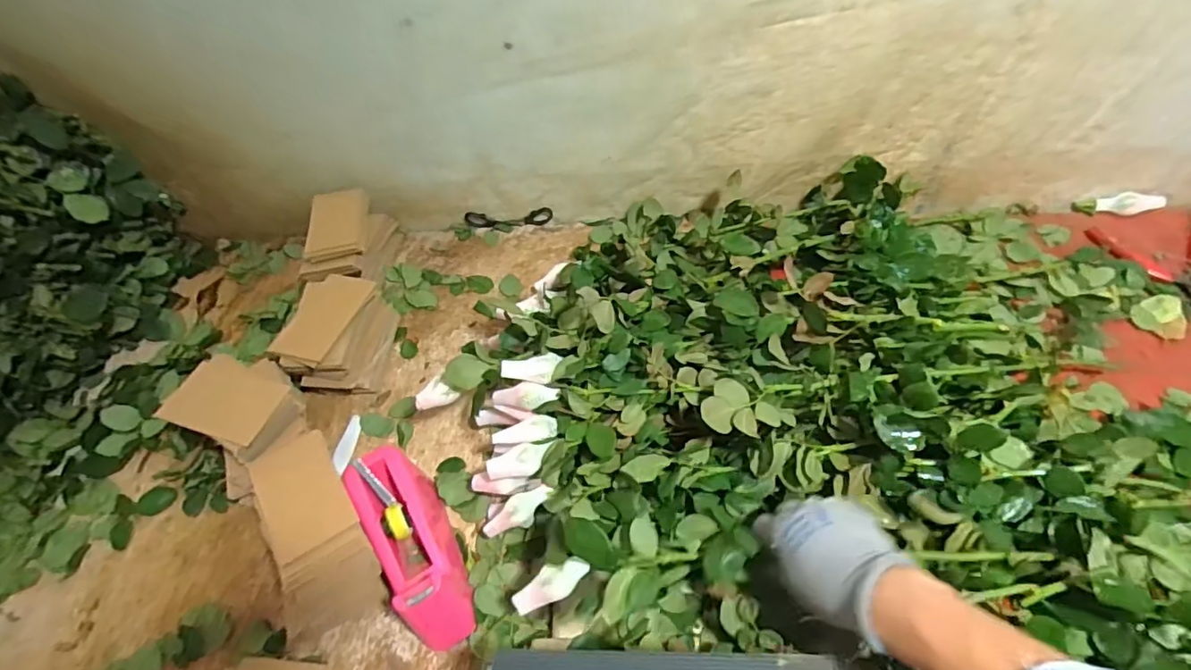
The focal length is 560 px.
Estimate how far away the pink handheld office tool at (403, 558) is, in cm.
60.8
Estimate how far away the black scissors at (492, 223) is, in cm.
98.7
